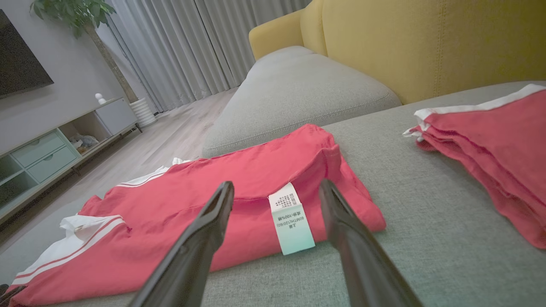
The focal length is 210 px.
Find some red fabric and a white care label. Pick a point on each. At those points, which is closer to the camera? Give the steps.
Red fabric: pixel (158, 207), depth ≈ 27.8 cm
White care label: pixel (296, 241), depth ≈ 15.9 cm
Comparison: 15.9 < 27.8
Closer to the camera: white care label
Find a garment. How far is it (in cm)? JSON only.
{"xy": [488, 134], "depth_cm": 16.0}
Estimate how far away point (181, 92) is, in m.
3.55
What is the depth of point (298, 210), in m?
0.17
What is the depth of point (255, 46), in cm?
248.1
